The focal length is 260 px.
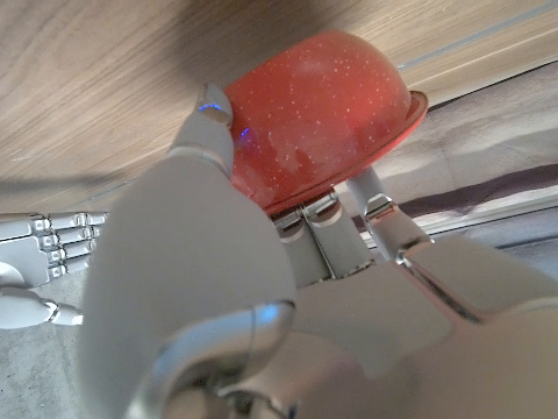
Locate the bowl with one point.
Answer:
(324, 111)

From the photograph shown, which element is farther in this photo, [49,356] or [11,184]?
[49,356]

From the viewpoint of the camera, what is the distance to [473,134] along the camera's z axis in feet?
1.708

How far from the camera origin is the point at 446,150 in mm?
533

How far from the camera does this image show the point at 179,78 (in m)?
0.208

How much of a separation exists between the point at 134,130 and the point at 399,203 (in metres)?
0.491

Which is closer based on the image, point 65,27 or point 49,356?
point 65,27

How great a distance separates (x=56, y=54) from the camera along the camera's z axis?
148mm

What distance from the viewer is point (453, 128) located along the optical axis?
532 mm

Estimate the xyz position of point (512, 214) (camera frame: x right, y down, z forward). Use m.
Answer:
(0.422, 0.009, 0.489)

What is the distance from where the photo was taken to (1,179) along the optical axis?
0.945 feet

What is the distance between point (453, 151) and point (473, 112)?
0.076 m

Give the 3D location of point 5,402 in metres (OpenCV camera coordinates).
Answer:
(-0.629, 0.406, 0.555)

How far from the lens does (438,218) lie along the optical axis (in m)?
0.517

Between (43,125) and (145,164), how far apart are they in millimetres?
177

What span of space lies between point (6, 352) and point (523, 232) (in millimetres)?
1127

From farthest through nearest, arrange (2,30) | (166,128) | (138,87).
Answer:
(166,128)
(138,87)
(2,30)

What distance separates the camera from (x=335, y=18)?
0.199m
